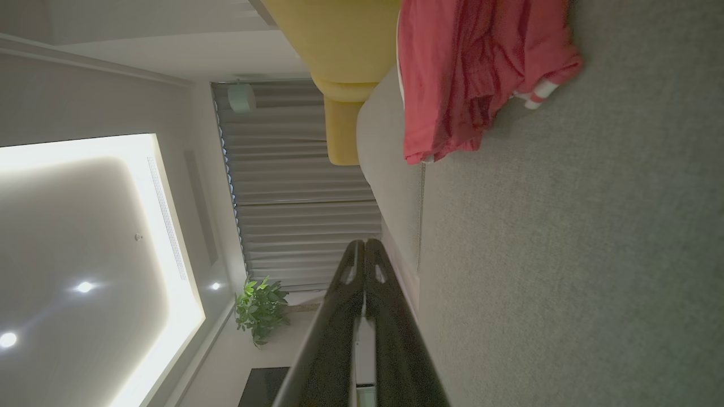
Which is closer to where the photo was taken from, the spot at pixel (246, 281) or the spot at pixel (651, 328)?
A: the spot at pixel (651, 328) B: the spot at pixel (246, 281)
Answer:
A
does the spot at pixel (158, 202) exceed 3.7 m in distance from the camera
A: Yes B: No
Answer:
B
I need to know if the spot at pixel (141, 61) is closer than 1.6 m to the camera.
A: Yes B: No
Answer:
B
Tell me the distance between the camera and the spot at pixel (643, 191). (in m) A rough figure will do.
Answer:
0.1 m.
